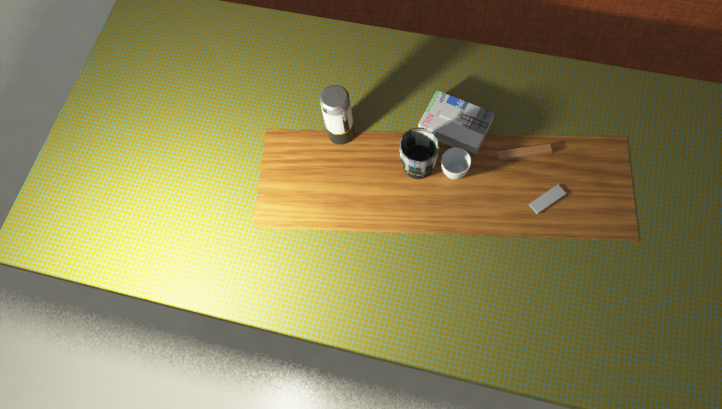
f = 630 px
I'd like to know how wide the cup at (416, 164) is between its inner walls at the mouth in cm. 7 cm
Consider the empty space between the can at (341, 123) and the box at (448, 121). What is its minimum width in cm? 12 cm
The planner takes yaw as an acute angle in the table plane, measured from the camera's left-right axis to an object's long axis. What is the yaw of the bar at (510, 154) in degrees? 7 deg
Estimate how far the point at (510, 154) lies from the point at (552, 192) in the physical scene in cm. 11 cm
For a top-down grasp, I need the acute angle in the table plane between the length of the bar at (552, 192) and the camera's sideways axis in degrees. 34 deg
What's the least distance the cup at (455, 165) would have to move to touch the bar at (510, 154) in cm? 6 cm
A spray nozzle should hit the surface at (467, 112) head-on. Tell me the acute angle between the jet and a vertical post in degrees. 0 deg
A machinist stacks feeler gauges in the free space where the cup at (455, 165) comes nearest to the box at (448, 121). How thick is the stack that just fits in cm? 2 cm
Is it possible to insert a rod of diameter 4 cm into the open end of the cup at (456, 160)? Yep
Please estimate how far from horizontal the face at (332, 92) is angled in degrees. 0 deg
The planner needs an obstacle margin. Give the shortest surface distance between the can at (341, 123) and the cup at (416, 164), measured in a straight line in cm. 10 cm
